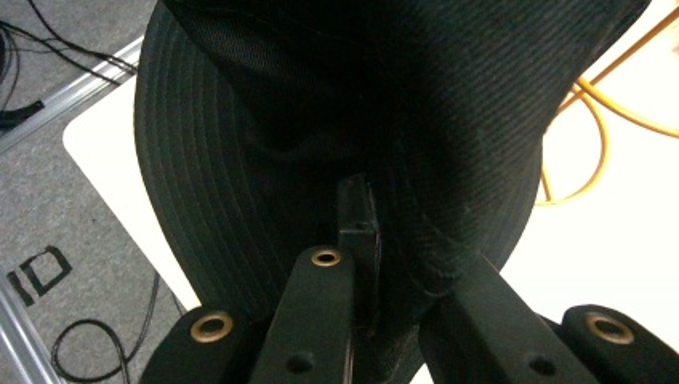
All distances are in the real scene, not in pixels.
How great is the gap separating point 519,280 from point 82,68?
53.66 inches

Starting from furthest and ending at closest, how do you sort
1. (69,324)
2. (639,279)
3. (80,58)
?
(80,58)
(69,324)
(639,279)

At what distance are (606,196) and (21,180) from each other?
4.689ft

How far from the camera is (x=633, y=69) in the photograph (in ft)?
1.288

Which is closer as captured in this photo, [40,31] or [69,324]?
[69,324]

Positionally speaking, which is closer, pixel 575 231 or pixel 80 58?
pixel 575 231

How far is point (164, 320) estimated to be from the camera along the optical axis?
3.090 feet

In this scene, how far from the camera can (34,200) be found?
103.6 cm

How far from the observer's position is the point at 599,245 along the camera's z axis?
13.44 inches

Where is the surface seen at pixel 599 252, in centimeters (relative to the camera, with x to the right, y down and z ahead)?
(25.6, 5.9, 34.0)

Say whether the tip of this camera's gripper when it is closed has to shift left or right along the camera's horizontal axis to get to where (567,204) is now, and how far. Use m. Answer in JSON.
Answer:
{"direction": "right", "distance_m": 0.223}

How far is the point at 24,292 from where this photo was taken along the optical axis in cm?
97.0

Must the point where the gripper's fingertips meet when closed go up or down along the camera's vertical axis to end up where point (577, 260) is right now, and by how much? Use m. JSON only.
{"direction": "down", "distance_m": 0.059}

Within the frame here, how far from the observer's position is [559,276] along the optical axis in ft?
1.099

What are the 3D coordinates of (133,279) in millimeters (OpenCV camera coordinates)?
(-579, 244, 970)

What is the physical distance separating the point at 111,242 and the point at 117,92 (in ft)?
2.476

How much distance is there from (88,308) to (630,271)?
3.883 ft

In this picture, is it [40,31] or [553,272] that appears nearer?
[553,272]

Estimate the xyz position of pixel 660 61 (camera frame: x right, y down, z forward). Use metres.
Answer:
(0.365, -0.149, 0.393)

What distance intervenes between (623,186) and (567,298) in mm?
134

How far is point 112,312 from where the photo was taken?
95.1 centimetres

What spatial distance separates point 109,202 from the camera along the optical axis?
1.230ft

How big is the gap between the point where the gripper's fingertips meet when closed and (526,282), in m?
0.291

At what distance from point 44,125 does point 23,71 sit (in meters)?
0.206

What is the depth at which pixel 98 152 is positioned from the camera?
1.281ft

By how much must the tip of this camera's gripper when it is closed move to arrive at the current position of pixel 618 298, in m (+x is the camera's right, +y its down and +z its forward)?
(0.256, 0.094, 0.215)

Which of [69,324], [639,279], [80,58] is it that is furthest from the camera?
[80,58]
